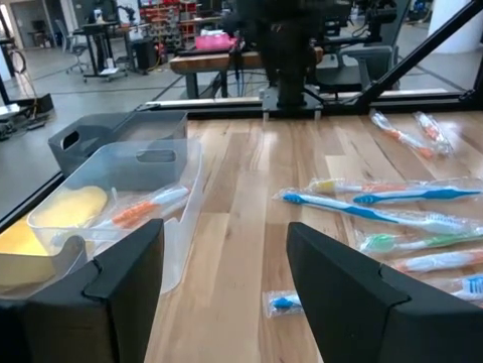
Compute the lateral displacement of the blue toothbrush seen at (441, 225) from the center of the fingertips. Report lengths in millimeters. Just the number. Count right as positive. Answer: 233
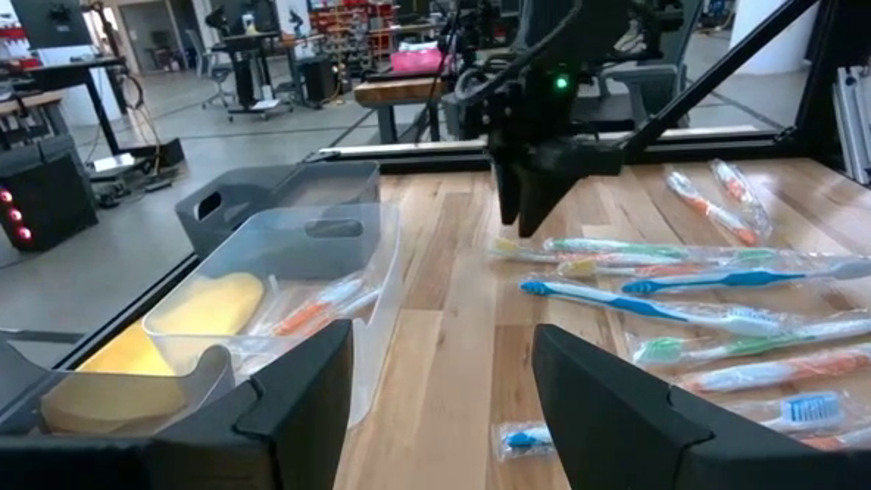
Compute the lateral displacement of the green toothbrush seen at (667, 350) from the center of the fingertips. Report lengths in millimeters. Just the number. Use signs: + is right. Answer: 167
